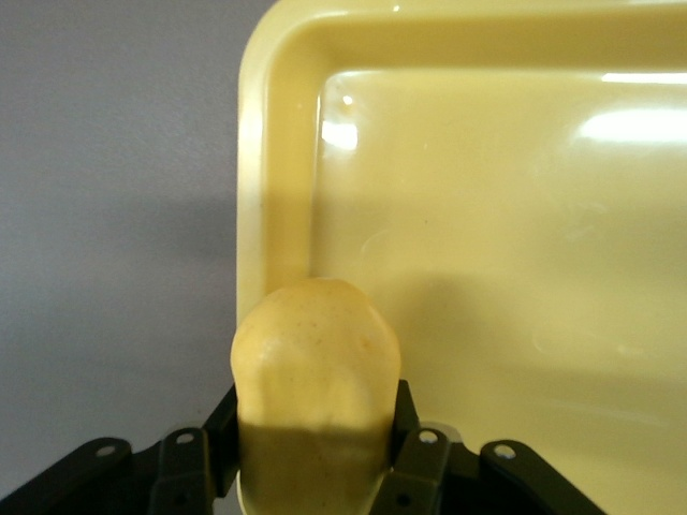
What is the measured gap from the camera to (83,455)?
0.106m

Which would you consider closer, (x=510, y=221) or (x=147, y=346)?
(x=510, y=221)

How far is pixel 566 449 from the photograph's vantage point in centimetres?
19.0

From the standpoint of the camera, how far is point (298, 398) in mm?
117

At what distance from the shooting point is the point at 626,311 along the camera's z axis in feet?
0.563

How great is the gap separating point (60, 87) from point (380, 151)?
19.8 cm

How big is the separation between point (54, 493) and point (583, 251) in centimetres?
19.2

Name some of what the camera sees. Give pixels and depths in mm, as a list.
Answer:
- potato (315, 386): 117 mm

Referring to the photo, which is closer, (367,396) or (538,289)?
(367,396)

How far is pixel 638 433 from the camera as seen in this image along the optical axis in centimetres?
17.9

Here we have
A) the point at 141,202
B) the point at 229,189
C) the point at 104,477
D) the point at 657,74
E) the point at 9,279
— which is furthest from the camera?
the point at 9,279

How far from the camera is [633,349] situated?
17.3 cm

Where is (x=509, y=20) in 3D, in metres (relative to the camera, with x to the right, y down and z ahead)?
(0.059, -0.088, 0.150)

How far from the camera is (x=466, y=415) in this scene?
0.202 metres

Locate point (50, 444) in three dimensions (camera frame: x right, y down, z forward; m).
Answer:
(-0.223, 0.138, 0.311)

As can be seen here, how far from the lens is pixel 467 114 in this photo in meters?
0.176

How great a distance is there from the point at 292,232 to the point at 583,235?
0.128m
